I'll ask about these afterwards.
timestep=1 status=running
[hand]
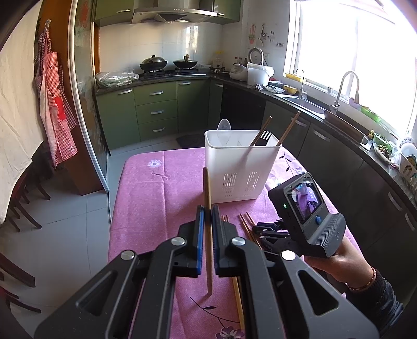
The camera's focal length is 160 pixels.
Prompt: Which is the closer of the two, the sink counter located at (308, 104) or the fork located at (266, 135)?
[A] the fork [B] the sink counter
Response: A

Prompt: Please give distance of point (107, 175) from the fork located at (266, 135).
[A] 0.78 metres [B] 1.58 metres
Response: B

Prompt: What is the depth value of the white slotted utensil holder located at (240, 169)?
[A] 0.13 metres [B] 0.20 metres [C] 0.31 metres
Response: C

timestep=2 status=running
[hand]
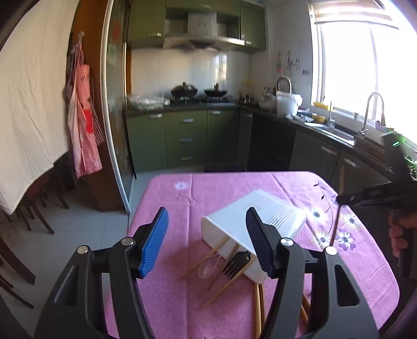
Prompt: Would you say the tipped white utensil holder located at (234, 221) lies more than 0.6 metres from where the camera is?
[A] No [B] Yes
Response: A

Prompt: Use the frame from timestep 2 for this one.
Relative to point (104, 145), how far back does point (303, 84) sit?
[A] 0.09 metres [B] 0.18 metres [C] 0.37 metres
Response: C

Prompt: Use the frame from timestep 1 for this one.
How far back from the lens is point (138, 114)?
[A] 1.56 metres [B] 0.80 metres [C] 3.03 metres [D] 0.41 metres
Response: A

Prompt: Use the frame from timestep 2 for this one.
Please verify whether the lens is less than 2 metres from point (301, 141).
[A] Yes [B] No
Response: A

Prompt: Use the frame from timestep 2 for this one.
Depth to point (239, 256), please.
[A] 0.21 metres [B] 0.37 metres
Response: A

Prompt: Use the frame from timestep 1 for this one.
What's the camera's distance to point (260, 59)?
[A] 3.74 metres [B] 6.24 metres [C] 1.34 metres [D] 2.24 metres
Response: C

